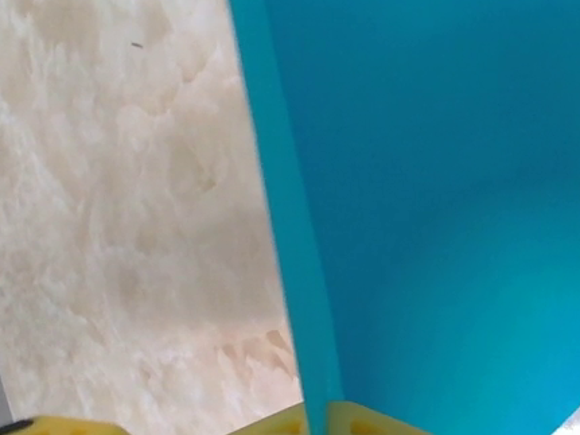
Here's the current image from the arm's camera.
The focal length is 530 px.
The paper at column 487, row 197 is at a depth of 0.13 meters.
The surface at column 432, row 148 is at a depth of 0.14 meters.
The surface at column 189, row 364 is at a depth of 0.27 meters.
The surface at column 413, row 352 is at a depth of 0.15 meters.
